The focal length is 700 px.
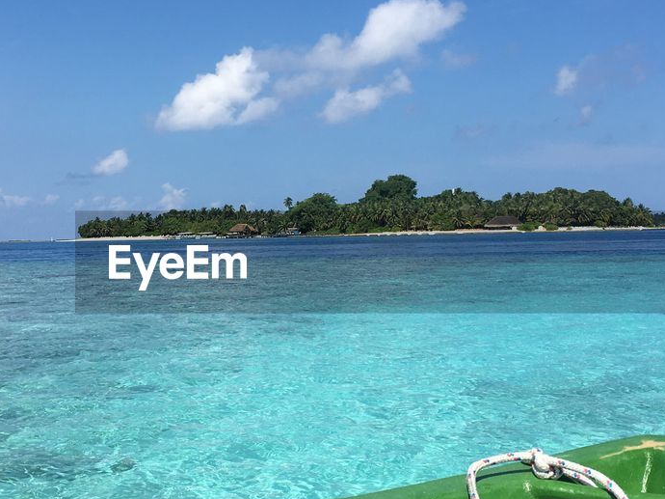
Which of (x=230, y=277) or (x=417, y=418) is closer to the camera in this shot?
(x=417, y=418)

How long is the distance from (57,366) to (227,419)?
415 centimetres

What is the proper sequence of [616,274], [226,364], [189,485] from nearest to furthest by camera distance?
[189,485] → [226,364] → [616,274]

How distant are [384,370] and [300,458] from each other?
413 cm

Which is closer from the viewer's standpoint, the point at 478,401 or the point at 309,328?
the point at 478,401

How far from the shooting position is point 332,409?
8.34 m

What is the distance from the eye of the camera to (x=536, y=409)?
8.55m

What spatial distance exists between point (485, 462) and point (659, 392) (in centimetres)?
725

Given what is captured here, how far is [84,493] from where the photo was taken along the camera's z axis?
18.5ft

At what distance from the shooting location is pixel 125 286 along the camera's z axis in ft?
95.6

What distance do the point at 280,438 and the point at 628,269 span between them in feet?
105

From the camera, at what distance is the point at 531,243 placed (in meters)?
81.8

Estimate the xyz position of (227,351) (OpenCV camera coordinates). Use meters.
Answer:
(-1.85, 1.80, 12.15)

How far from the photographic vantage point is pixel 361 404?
28.1 feet

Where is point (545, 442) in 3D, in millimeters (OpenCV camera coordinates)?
(2148, 1972, 7364)

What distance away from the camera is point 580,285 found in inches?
1039

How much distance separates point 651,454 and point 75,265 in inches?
1942

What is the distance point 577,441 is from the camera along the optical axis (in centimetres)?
746

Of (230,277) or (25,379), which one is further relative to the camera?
(230,277)

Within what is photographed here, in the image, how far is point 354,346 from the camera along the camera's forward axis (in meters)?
12.6

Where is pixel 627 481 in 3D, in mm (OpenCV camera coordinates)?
(1429, 1135, 3574)

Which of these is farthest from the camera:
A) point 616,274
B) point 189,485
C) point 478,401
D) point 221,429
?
point 616,274

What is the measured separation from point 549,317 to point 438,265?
23608 millimetres
